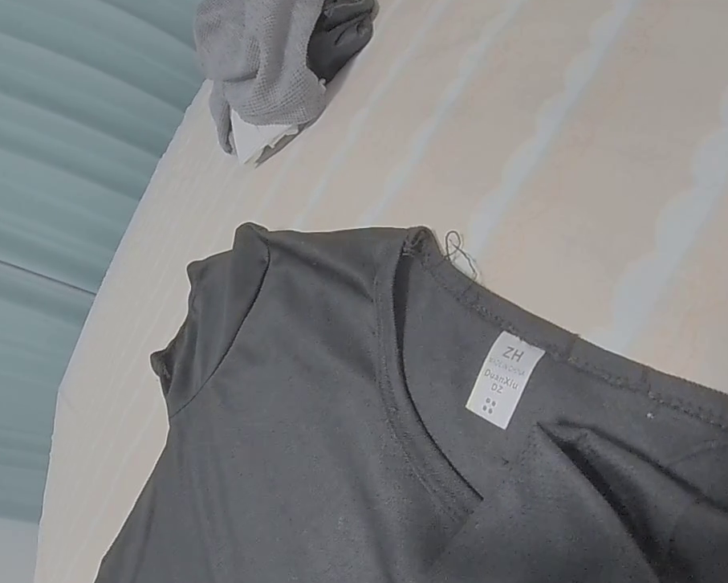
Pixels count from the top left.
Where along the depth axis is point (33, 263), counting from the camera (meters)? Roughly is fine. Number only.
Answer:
1.37
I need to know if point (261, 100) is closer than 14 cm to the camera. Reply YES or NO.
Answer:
NO
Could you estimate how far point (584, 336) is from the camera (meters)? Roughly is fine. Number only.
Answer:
0.14
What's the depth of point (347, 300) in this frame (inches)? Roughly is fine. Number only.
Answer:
9
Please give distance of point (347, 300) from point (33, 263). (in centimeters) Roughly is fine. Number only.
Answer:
173
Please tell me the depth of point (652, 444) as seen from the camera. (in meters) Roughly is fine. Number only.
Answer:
0.11
